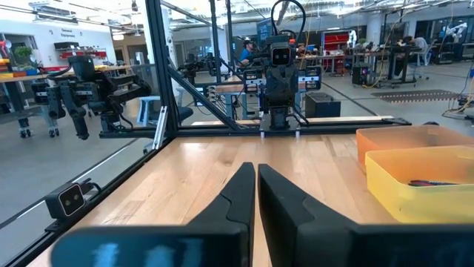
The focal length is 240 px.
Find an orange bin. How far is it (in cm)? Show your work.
Pixel: (404, 137)
Edges: (357, 151), (449, 129)
Span in pixels = √((449 − 357)² + (151 − 129)²) = 95 px
Real span ≈ 19.3 cm
Depth = focal length × real span / span in pixels = 240 × 19.3 / 95 = 48.8 cm
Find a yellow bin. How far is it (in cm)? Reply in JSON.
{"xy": [422, 188], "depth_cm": 32.0}
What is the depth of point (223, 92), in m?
2.258
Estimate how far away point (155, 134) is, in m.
0.747
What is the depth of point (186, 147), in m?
0.720
